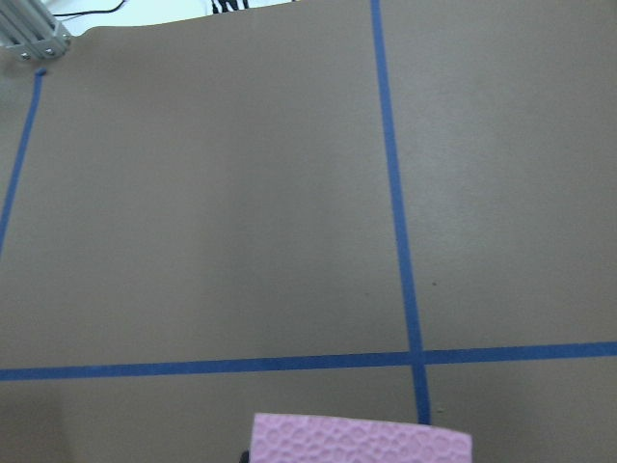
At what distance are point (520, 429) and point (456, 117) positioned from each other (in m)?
0.265

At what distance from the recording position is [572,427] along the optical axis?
30.2 cm

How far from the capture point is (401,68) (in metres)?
0.446

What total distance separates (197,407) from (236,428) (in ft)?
0.121

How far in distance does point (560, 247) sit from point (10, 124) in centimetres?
58.2

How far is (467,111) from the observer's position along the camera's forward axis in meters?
0.413

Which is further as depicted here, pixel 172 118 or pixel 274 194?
pixel 172 118

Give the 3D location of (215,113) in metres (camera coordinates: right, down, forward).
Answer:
(-0.098, -0.122, 0.465)

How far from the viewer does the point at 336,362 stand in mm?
347

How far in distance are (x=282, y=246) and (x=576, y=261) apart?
0.774ft

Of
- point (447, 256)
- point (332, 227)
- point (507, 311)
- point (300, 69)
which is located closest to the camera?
point (507, 311)

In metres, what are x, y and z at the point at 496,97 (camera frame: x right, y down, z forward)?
(0.175, -0.123, 0.413)

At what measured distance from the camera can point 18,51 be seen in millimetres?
534

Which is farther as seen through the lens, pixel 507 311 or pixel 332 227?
pixel 332 227

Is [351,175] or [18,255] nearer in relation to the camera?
[351,175]

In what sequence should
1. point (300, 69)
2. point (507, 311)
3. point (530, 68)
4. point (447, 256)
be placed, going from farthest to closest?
point (300, 69) > point (530, 68) > point (447, 256) > point (507, 311)

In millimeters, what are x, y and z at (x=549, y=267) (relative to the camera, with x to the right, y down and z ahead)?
(188, 29, 346)

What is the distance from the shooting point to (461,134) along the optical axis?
1.329 feet

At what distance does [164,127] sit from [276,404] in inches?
11.88

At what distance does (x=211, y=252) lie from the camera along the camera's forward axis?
0.403 m

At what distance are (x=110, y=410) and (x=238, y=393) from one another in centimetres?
10.9

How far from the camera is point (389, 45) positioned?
460 mm

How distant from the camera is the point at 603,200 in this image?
0.359 m
